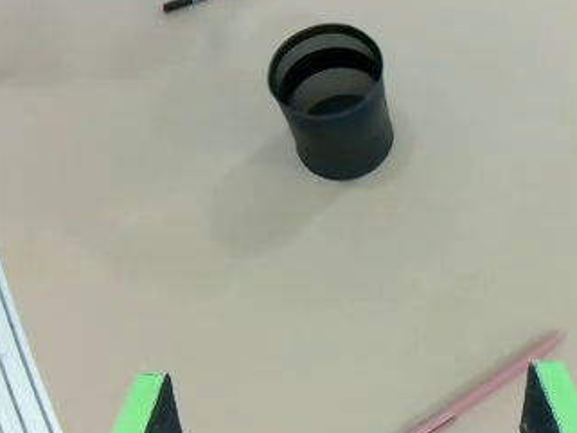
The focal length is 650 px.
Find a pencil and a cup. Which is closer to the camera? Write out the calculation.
Pencil: pixel (549, 344), depth: about 44.5 cm
Cup: pixel (326, 74), depth: about 51.3 cm
Compare the depths: 44.5 < 51.3
Closer to the camera: pencil
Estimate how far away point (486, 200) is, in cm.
50.0
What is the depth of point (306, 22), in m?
0.599
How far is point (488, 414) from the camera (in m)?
0.434
